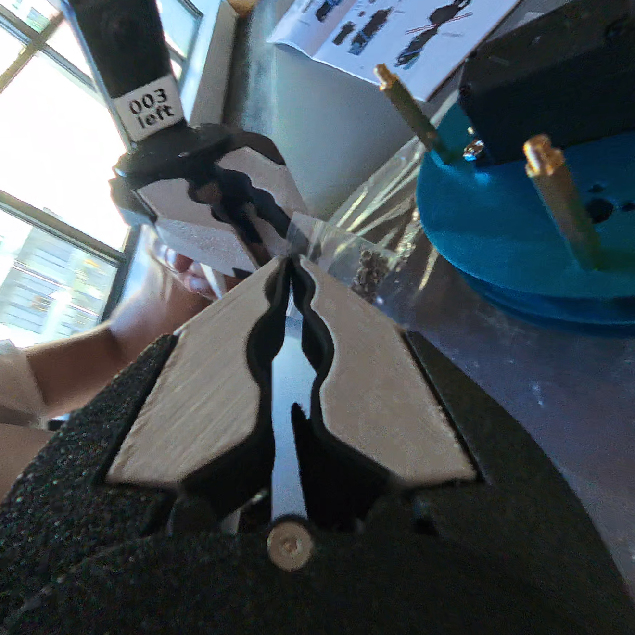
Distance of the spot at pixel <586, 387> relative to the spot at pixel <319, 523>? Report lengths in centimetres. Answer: 11.5
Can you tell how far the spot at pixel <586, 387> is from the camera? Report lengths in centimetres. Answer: 13.0
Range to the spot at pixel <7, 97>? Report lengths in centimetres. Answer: 188.2
